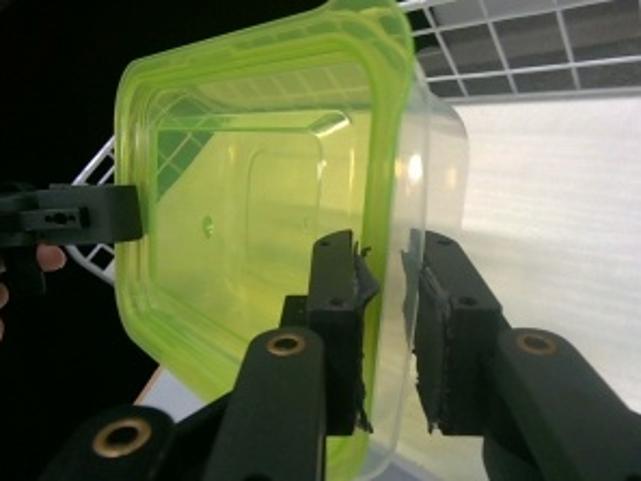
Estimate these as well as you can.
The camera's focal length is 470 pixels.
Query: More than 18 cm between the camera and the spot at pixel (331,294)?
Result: No.
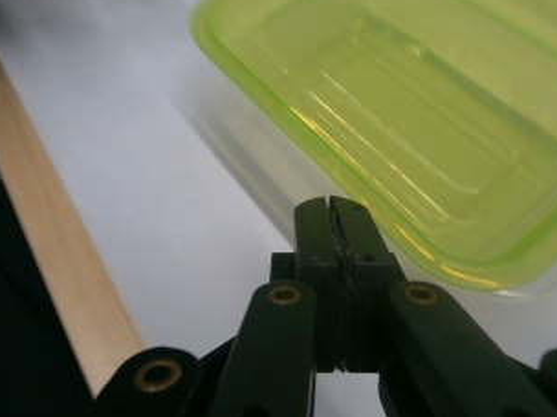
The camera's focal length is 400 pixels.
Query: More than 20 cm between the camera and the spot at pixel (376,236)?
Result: No.
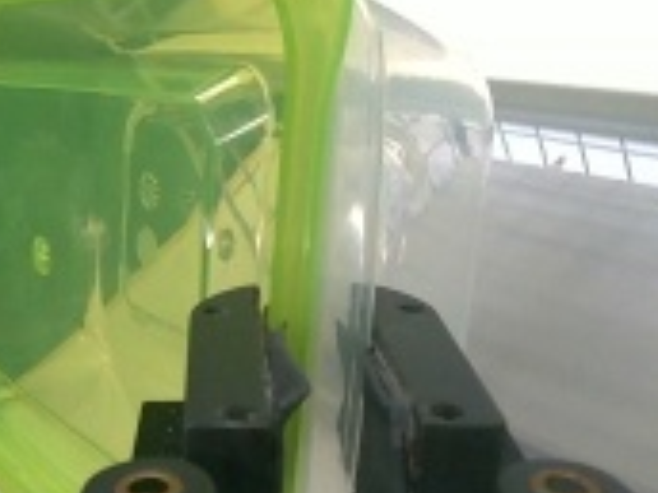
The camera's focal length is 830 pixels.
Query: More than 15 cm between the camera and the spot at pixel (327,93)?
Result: No.
